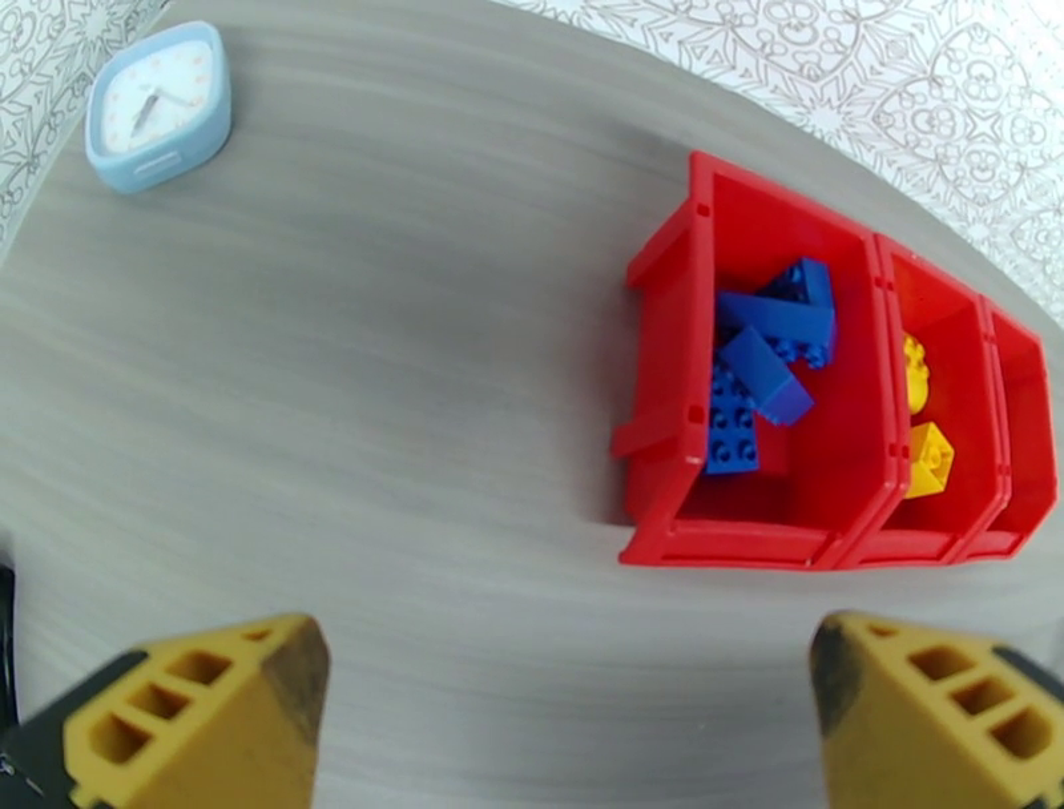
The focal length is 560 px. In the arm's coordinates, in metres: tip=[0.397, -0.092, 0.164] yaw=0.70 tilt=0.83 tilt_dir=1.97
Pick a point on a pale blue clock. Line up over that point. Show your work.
Pale blue clock: pixel (160, 105)
Where the gripper would land: (450, 599)
Gap right in the picture ≈ -0.190 m
Gap up in the picture ≈ 0.226 m
Picture right, in the arm's axes = (cos(yaw), sin(yaw)) = (cos(0.70), sin(0.70)) = (0.765, 0.644)
Picture up, in the arm's axes = (-sin(yaw), cos(yaw)) = (-0.644, 0.765)
Move = gap right × picture right + gap up × picture up = -0.190 × (0.765, 0.644) + 0.226 × (-0.644, 0.765) = (-0.291, 0.051) m
New position = tip + move = (0.397, -0.092) + (-0.291, 0.051) = (0.106, -0.041) m
Length of the move = √((-0.291)² + 0.051²) = 0.295 m
Lined up already (within 0.02 m)? 0.295 ≥ 0.02, so no
